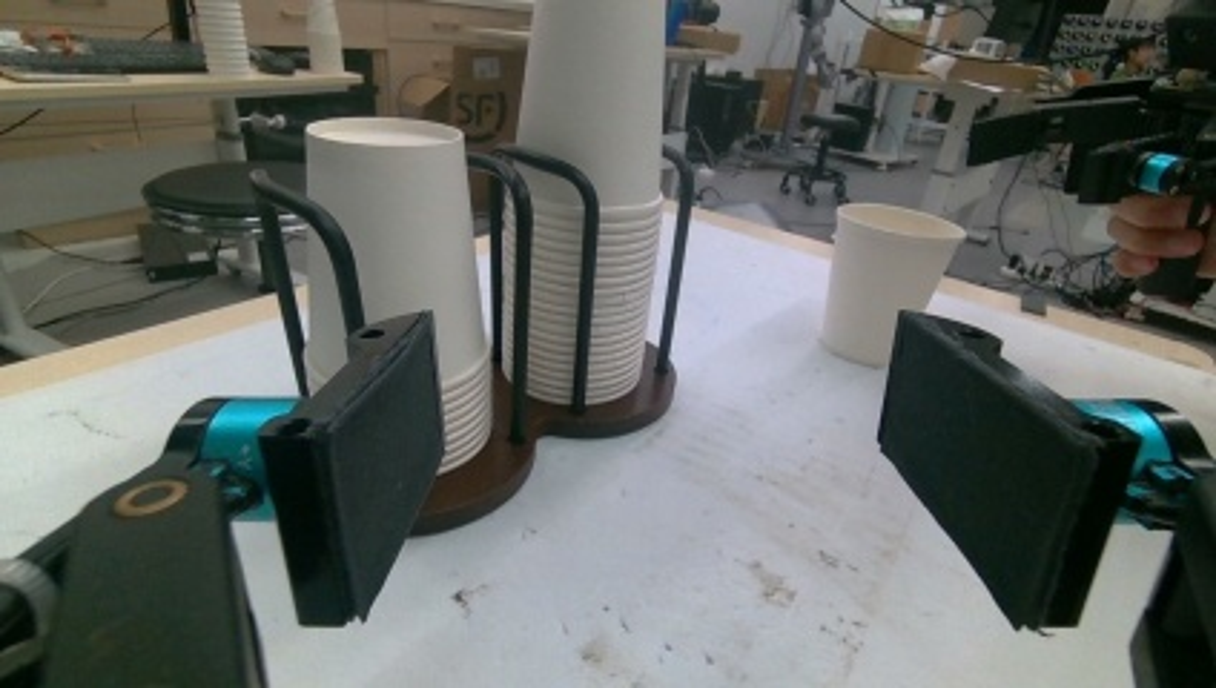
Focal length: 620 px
Camera-frame coordinates of the lone cup (x forward, y right, z down), in millimetres? (374, 170, -35)
What would the coordinates of the stacks be in the camera's reference frame (x forward, y right, z down), in millimetres? (212, -72, -33)
